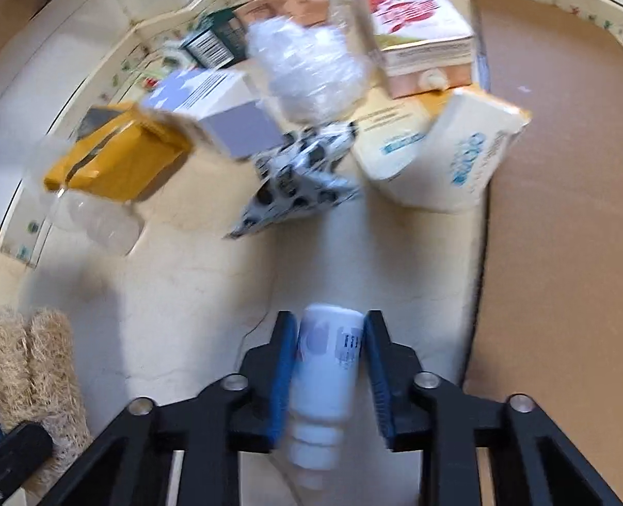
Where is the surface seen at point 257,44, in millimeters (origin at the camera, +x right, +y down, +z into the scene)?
(-29, -109, 142)

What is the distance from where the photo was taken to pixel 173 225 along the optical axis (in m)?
0.181

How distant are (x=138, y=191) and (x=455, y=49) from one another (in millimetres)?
210

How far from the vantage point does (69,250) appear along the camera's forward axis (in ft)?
0.653

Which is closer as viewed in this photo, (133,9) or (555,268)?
(555,268)

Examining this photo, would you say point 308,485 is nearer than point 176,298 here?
Yes

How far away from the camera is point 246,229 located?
0.149 meters

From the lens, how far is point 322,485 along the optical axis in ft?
0.396

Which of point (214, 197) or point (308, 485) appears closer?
point (308, 485)

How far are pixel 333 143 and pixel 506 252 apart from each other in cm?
10.0

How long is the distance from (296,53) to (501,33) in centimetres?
17.3

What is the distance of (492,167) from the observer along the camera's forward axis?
12.5cm

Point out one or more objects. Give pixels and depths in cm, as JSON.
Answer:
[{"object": "flat cardboard sheet", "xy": [588, 200], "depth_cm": 12.7}, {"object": "bottle", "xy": [326, 380], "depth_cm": 10.4}]

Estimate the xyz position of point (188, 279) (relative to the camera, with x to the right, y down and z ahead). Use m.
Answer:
(-0.068, 0.015, 0.168)

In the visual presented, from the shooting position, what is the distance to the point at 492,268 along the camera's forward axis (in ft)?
0.430

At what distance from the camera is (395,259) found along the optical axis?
14.8 centimetres

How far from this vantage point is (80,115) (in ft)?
0.804

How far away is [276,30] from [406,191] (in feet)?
0.360
